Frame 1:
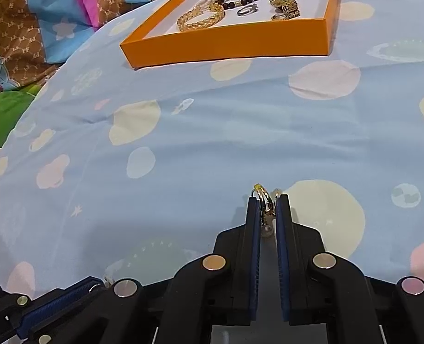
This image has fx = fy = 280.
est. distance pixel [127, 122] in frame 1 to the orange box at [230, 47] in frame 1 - 10.7 centimetres
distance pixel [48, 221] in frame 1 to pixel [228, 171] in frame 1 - 15.4 centimetres
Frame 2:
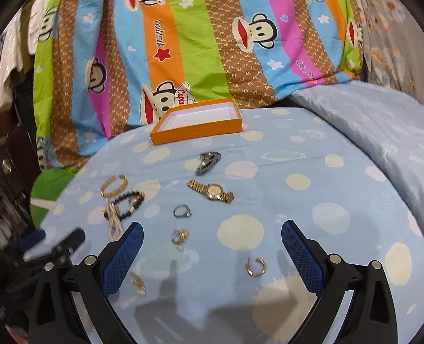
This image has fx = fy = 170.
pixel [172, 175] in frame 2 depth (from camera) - 27.2 centimetres
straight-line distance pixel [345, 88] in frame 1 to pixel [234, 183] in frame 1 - 9.4 centimetres
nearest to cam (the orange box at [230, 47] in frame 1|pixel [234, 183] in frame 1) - Pixel [234, 183] in frame 1
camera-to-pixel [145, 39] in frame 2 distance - 50.5 centimetres
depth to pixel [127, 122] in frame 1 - 23.2 centimetres
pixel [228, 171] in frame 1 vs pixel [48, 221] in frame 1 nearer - Pixel [228, 171] in frame 1
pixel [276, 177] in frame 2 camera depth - 22.5 centimetres
